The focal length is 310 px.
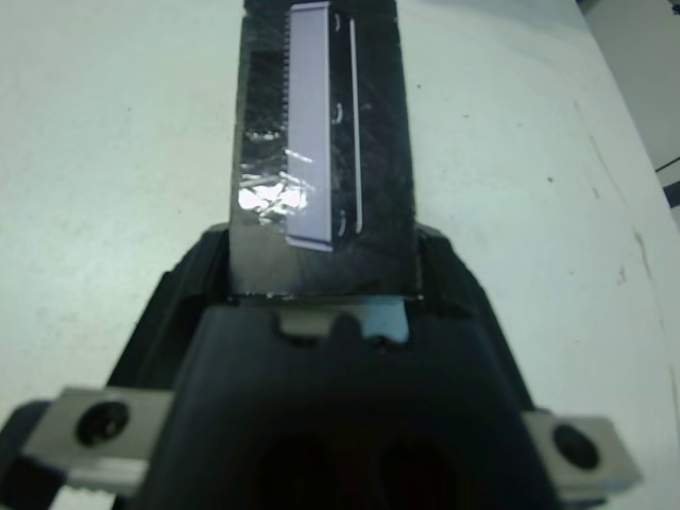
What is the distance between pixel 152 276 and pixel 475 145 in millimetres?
173

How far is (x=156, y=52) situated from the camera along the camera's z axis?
0.146m

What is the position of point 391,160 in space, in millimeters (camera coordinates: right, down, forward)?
(21, -29, 96)

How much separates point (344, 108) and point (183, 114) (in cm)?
7.9

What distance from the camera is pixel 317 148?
0.096m

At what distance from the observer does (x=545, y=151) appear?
0.188 m

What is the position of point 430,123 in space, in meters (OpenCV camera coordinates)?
(0.060, -0.073, 0.172)

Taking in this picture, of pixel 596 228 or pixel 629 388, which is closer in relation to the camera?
pixel 629 388

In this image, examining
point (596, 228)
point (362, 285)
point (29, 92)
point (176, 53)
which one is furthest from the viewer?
point (596, 228)

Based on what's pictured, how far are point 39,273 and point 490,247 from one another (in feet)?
0.594

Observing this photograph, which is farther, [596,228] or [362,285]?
[596,228]

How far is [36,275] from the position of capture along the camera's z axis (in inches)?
4.05

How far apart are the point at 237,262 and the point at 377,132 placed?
59 millimetres

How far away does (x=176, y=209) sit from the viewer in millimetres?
120

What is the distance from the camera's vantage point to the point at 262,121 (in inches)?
3.91

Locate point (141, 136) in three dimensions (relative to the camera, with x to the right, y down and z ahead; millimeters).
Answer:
(-74, -49, 129)

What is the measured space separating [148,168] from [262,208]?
64 mm

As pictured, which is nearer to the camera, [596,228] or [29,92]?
[29,92]

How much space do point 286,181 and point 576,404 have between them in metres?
0.151

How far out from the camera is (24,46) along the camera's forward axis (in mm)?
132

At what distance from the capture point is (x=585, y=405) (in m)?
0.133

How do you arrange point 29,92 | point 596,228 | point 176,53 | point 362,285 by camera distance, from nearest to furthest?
point 362,285
point 29,92
point 176,53
point 596,228

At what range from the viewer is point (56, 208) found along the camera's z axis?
11.1 cm
